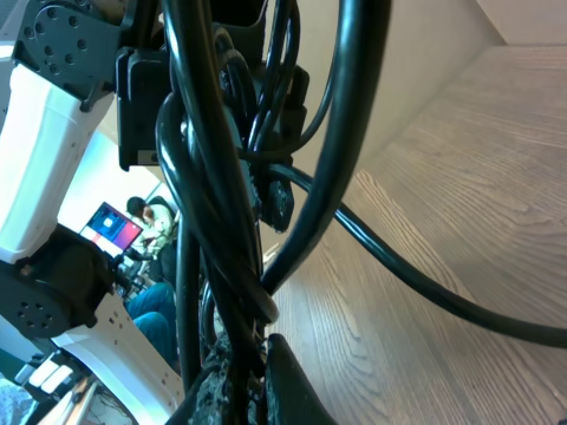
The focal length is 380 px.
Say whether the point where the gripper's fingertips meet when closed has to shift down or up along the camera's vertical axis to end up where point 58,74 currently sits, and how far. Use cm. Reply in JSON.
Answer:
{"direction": "up", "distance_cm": 12.6}

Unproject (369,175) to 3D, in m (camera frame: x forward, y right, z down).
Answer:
(0.905, 0.197, -0.086)

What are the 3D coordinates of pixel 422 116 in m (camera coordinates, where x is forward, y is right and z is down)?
(0.891, 0.315, -0.220)

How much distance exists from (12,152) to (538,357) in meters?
0.493

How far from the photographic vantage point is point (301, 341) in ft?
2.234

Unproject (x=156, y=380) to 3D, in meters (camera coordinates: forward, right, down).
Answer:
(0.425, -0.144, 0.190)

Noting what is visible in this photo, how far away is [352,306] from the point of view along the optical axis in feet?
2.092

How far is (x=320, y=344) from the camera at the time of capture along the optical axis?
638 millimetres

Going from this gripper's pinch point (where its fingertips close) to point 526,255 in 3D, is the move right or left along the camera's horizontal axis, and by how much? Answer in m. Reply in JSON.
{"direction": "right", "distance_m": 0.284}

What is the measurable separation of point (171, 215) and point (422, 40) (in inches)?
118.13

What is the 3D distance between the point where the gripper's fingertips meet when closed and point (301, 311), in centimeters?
67.0

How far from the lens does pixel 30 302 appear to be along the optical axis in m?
0.338

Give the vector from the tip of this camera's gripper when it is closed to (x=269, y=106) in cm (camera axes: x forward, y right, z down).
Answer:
(6.4, 0.0, -7.8)

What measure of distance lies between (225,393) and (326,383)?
0.554 metres

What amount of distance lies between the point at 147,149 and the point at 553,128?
579 mm

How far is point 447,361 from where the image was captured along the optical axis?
44.4cm

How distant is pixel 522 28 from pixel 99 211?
2703 millimetres

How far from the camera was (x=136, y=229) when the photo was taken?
9.221 ft

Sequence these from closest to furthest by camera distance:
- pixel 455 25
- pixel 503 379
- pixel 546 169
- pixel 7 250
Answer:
pixel 7 250
pixel 503 379
pixel 546 169
pixel 455 25

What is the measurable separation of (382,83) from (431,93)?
121 millimetres

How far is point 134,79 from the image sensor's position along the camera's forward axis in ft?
0.568

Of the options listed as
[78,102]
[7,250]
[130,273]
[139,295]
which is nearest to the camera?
[78,102]

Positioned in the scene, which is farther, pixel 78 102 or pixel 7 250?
pixel 7 250

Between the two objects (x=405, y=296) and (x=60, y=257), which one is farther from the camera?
(x=405, y=296)

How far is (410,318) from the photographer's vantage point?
52.7 cm

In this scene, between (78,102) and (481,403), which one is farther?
(481,403)

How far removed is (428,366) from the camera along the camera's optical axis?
0.458 metres
